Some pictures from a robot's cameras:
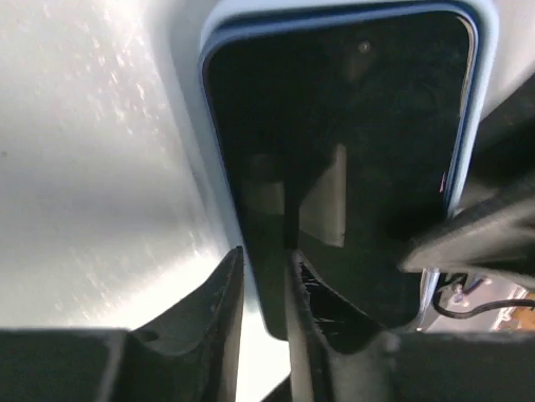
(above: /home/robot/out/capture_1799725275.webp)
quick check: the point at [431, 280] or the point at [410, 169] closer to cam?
The point at [410, 169].
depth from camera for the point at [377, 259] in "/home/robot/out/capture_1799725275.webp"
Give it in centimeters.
Roughly 15.4 centimetres.
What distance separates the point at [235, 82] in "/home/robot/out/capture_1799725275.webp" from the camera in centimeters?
Roughly 10.7 centimetres.
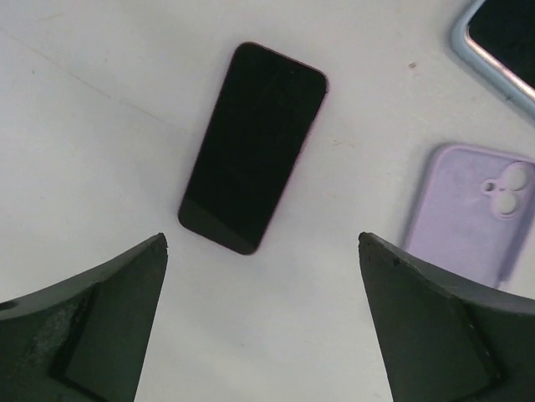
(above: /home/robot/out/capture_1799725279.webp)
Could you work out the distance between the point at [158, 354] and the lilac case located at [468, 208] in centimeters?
Roughly 29.0 centimetres.
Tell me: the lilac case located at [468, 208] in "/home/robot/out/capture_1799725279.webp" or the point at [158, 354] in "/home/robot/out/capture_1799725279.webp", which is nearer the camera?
The lilac case located at [468, 208] in "/home/robot/out/capture_1799725279.webp".
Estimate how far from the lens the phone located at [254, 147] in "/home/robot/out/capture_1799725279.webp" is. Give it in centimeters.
Roughly 24.2 centimetres.
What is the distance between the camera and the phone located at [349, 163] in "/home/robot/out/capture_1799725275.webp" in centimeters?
Roughly 12.9 centimetres.
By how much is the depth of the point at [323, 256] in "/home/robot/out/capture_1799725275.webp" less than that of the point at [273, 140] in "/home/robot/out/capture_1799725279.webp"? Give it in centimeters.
8.7 centimetres.
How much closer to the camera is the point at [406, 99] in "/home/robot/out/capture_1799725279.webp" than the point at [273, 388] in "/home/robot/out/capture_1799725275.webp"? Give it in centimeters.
3.5 centimetres.
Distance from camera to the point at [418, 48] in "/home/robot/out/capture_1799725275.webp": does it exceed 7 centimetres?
Yes.
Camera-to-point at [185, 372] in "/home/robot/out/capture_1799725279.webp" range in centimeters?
Roughly 30.2 centimetres.
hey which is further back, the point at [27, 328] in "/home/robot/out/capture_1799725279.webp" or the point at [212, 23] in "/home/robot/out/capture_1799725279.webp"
The point at [212, 23] in "/home/robot/out/capture_1799725279.webp".
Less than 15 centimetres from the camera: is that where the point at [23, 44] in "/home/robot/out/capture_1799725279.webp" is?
No.
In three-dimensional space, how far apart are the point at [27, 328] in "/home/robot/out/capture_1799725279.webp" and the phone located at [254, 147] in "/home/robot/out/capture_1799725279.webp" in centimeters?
Roughly 19.4 centimetres.
